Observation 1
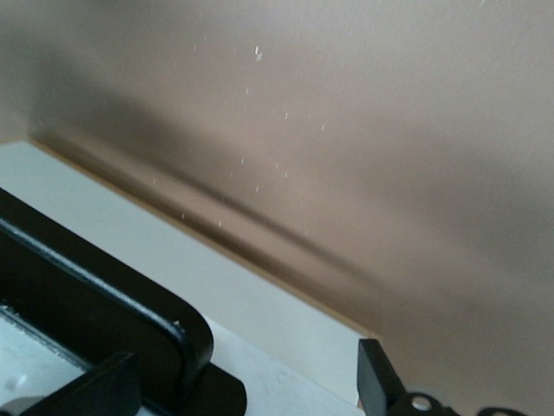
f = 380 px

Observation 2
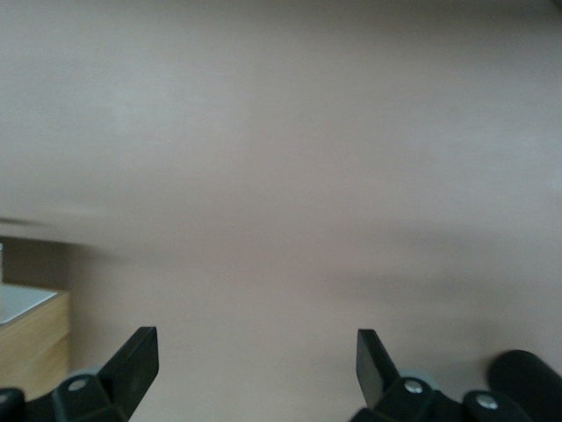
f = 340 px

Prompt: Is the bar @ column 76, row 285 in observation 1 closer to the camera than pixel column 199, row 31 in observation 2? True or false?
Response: True

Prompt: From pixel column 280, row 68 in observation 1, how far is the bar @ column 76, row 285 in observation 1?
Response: 6.7 inches

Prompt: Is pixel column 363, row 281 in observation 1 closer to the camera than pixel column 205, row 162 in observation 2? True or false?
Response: True

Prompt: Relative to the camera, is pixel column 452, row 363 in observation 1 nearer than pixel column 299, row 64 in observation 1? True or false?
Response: False

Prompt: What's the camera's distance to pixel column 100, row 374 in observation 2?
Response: 4.5 inches

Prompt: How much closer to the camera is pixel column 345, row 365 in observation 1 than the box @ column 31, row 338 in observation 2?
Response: 9.8 inches

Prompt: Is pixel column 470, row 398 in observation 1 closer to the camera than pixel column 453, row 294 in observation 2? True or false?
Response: True

